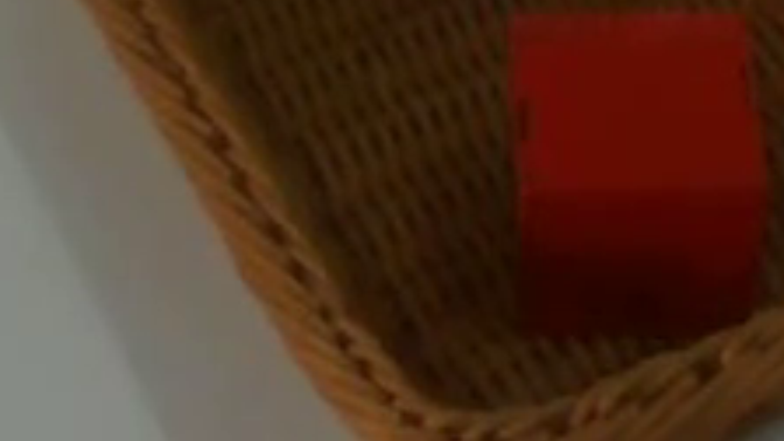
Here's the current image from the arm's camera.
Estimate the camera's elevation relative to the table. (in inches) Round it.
15
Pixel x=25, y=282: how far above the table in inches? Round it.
0
